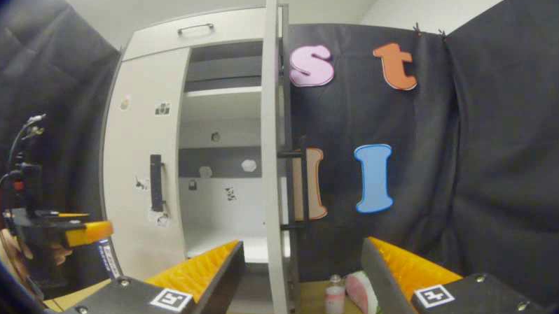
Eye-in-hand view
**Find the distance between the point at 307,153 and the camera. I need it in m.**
The point at 307,153 is at a depth of 0.889 m.

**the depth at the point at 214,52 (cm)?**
From the viewpoint of this photo, the point at 214,52 is 59.1 cm away.

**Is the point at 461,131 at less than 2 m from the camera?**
yes

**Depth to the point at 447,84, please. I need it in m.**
The point at 447,84 has a depth from the camera of 0.788 m.

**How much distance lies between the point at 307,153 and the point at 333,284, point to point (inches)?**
The estimated distance from the point at 333,284 to the point at 307,153 is 22.9 in.

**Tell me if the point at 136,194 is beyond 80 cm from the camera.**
no

